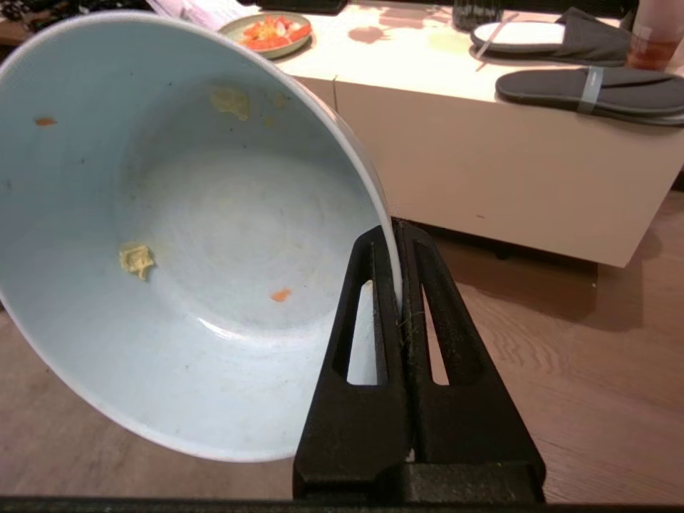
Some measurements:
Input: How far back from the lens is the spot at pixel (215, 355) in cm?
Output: The z-distance from the camera to the spot at pixel (215, 355) is 18.8cm.
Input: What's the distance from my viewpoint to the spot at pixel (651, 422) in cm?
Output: In this image, the depth of the spot at pixel (651, 422) is roughly 76.5cm.
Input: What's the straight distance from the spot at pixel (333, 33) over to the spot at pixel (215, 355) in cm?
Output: The Euclidean distance from the spot at pixel (333, 33) to the spot at pixel (215, 355) measures 91.5cm.
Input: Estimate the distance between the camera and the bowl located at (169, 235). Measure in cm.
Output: The distance between the camera and the bowl located at (169, 235) comes out to 18.8cm.
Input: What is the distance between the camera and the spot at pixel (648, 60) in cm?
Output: The distance between the lens and the spot at pixel (648, 60) is 70.2cm.
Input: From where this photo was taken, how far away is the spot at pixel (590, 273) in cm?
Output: In camera coordinates, the spot at pixel (590, 273) has a depth of 99.1cm.
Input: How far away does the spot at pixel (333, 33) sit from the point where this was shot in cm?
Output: Looking through the camera, the spot at pixel (333, 33) is about 95.1cm away.
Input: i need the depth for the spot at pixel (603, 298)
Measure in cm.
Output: The spot at pixel (603, 298) lies at roughly 94.2cm from the camera.
